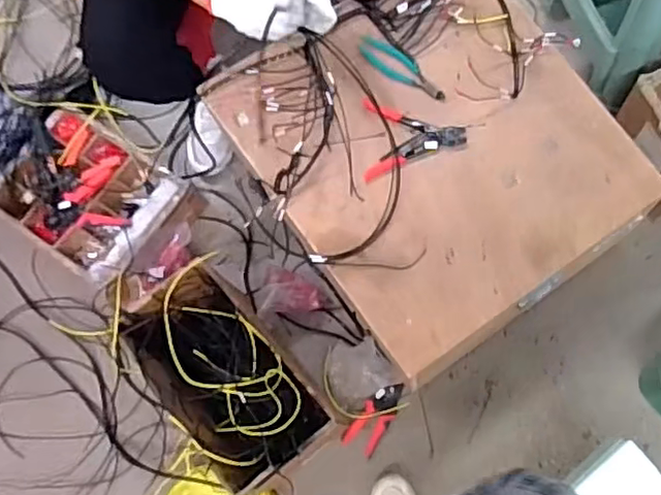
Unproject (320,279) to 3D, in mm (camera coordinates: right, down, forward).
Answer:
(-12, 77, 1404)

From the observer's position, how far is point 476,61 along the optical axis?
1.179m

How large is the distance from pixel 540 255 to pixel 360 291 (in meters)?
0.323

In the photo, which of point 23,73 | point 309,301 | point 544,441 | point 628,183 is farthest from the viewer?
point 23,73

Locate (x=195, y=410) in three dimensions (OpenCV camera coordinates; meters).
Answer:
(-0.231, 0.298, 1.171)

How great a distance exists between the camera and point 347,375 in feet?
4.265

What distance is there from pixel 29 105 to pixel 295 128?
660mm

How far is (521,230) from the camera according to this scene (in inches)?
42.89

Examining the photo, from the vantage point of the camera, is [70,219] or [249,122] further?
[70,219]

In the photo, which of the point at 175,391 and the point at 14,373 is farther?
the point at 14,373

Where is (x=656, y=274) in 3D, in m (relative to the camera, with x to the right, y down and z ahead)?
(0.740, 0.058, 1.318)

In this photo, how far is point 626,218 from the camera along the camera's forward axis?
109.4 centimetres

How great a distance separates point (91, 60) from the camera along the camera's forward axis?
3.900 ft

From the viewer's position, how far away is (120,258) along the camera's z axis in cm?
137.3

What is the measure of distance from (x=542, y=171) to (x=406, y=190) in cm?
25.4

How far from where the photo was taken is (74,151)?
1.484 m

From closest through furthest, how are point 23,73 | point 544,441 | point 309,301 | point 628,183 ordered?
point 628,183
point 544,441
point 309,301
point 23,73

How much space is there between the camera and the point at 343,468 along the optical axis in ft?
4.215

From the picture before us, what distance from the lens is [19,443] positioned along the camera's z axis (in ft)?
4.595

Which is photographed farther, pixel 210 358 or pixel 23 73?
pixel 23 73

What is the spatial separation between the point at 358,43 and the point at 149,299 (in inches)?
23.98

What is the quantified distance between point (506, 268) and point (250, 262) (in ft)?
2.041

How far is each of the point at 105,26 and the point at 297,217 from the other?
0.423 metres
